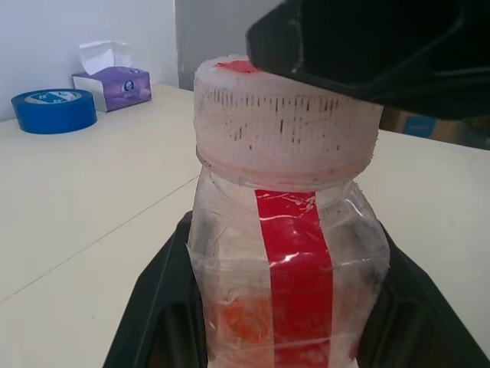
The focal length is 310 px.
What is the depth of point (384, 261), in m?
0.061
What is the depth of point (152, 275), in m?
0.064
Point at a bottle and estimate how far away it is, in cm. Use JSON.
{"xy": [288, 244], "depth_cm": 5.7}
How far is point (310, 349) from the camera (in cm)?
6.3
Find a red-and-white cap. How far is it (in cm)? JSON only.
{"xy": [272, 132], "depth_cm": 5.4}
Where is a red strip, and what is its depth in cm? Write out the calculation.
Location: (300, 261)
Edge pixels: (271, 281), (331, 274)
Span in the image = sqrt((331 - 271)^2 + (281 - 274)^2) = 60 px
Real span ≈ 1.1 cm
Depth = focal length * real span / span in the image = 310 * 1.1 / 60 = 5.7 cm
